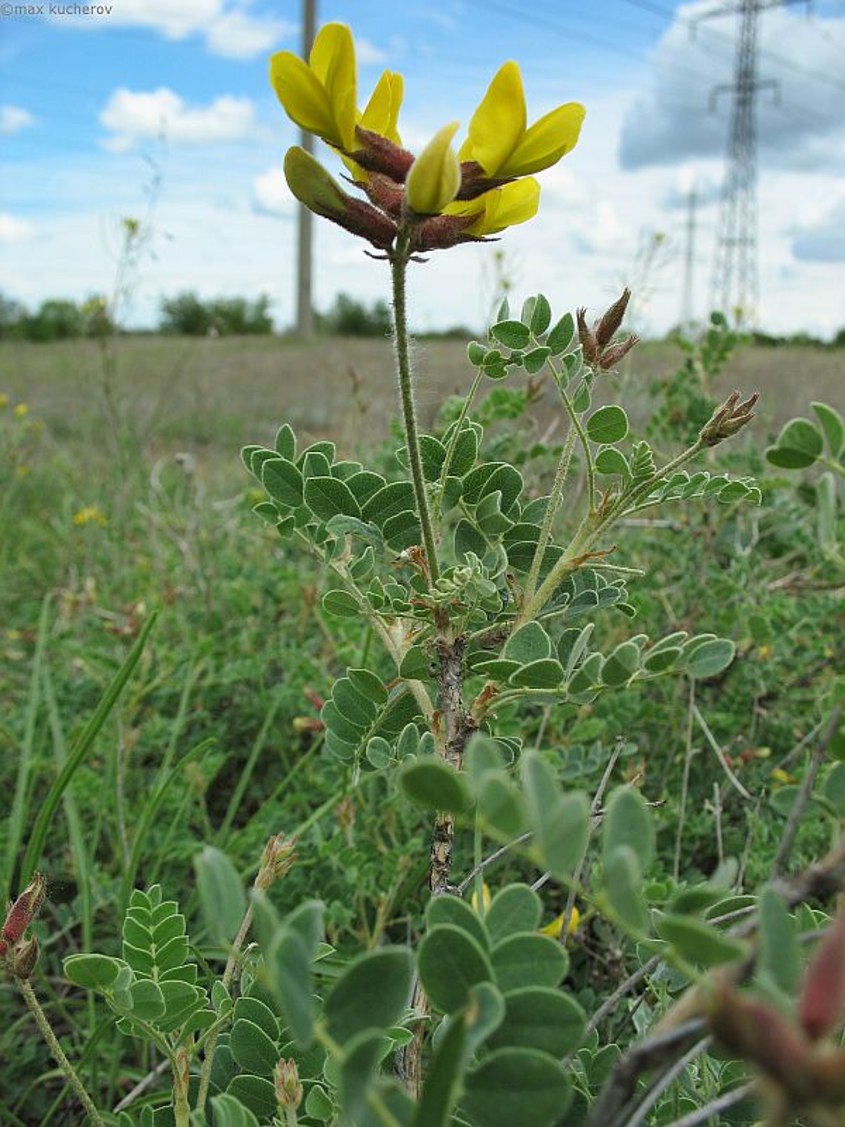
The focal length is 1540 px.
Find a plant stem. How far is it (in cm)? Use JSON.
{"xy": [407, 395], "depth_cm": 29.0}
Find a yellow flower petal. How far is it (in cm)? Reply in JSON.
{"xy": [337, 76], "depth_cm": 28.7}
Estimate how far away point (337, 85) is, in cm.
28.9
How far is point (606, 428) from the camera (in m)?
0.346
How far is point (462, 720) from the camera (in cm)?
31.6
